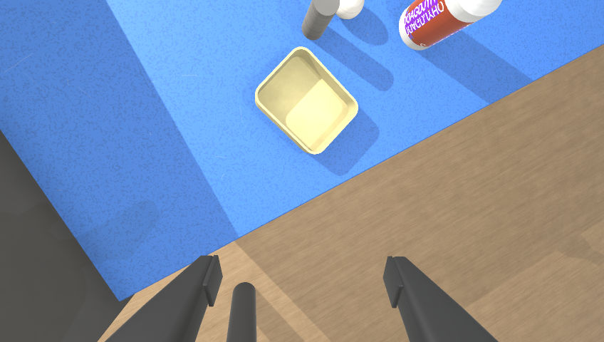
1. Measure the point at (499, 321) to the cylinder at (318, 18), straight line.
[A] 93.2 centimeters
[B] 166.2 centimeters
B
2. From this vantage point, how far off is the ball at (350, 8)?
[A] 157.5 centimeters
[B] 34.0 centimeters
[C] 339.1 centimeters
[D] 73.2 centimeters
B
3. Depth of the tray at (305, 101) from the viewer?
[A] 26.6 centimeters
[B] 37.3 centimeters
B
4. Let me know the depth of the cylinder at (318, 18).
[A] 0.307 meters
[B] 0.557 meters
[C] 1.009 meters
A
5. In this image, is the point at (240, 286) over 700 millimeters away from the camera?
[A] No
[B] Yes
B
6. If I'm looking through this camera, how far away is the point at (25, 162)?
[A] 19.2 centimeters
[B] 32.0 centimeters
B
